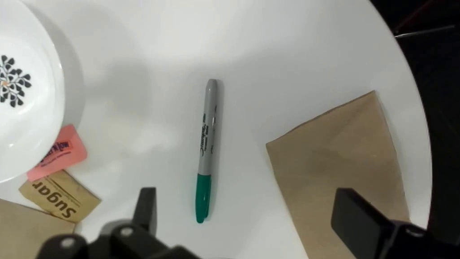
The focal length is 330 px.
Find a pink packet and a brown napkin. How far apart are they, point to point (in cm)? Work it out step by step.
Pink packet: pixel (66, 154), depth ≈ 30.8 cm
Brown napkin: pixel (335, 153), depth ≈ 30.8 cm
Difference across the image ≈ 25.2 cm
Depth difference = 30.8 - 30.8 = 0.0 cm
Straight-line distance = sqrt(difference across the image^2 + depth difference^2) = sqrt(25.2^2 + 0.0^2) = 25.2 cm
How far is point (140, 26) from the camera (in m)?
0.283
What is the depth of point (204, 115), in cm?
29.8
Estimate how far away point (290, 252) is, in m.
0.343
